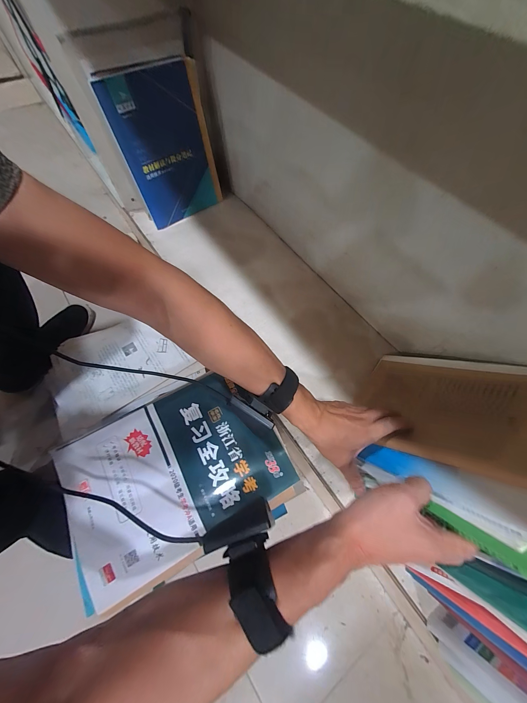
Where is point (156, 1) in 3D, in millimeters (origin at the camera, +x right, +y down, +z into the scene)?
(-199, -651, 464)

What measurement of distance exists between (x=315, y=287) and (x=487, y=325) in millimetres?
343

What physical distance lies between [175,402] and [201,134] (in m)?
0.66

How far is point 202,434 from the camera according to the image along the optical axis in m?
0.38

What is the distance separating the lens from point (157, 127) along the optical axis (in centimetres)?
56.5

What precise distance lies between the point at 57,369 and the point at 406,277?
30.01 inches

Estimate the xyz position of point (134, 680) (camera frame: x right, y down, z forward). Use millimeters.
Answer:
(-88, 224, 169)

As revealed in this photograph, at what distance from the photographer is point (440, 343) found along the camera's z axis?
17.71 inches

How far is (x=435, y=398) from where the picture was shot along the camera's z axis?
0.39 m

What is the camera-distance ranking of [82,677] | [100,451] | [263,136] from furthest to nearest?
[263,136]
[100,451]
[82,677]

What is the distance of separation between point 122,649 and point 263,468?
217 millimetres

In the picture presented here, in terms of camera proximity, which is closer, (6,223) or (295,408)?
(6,223)

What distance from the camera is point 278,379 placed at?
30.4 centimetres

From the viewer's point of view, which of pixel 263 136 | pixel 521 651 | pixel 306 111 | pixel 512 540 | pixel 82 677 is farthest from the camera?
pixel 263 136

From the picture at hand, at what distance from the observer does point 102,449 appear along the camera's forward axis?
365 mm

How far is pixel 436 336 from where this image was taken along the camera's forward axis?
1.472ft

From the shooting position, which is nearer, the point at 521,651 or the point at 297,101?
the point at 521,651

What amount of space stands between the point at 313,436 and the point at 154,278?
261 mm

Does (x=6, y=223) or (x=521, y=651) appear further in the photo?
(x=521, y=651)

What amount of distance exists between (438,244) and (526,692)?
51.6 cm

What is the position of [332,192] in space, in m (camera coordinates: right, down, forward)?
(0.130, -0.299, 0.469)

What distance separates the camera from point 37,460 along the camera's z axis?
54.8 cm

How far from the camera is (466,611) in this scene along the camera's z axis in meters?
0.29
